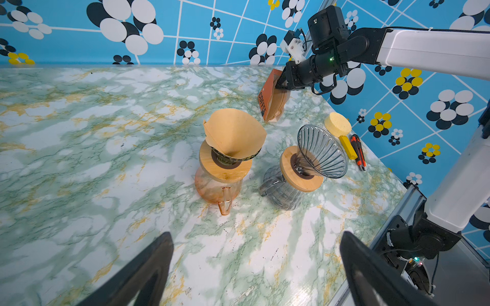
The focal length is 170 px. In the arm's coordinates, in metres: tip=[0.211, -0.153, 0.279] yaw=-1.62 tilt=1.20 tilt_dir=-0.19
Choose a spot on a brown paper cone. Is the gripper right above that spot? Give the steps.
Brown paper cone: pixel (235, 130)
Spot straight below the gripper: (198, 281)
Offset right in the image ≈ 0.011 m
Offset up in the image ≈ 0.199 m
Image right, in the arm's axes = (cos(yaw), sin(yaw)) = (cos(-1.62), sin(-1.62)) = (-0.049, -0.999)
Image up, in the arm's axes = (-sin(yaw), cos(yaw)) = (0.999, -0.049)
Move = offset right × image right + offset up × image up = 0.011 × (-0.049, -0.999) + 0.199 × (0.999, -0.049) = (0.198, -0.021) m
Goal = tip + move = (0.211, -0.153) + (0.198, -0.021) = (0.409, -0.174) m
Length of the move = √(0.198² + (-0.021)²) = 0.199 m
Lined up (within 0.02 m)? 0.199 ≥ 0.02, so no
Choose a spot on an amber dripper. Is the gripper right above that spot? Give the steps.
Amber dripper: pixel (225, 167)
Spot straight below the gripper: (198, 281)
Offset right in the image ≈ 0.007 m
Offset up in the image ≈ 0.147 m
Image right, in the arm's axes = (cos(yaw), sin(yaw)) = (cos(-1.62), sin(-1.62)) = (-0.049, -0.999)
Image up, in the arm's axes = (-sin(yaw), cos(yaw)) = (0.999, -0.049)
Move = offset right × image right + offset up × image up = 0.007 × (-0.049, -0.999) + 0.147 × (0.999, -0.049) = (0.147, -0.014) m
Goal = tip + move = (0.211, -0.153) + (0.147, -0.014) = (0.358, -0.167) m
Length of the move = √(0.147² + (-0.014)²) = 0.148 m
Lined up (within 0.02 m)? 0.148 ≥ 0.02, so no
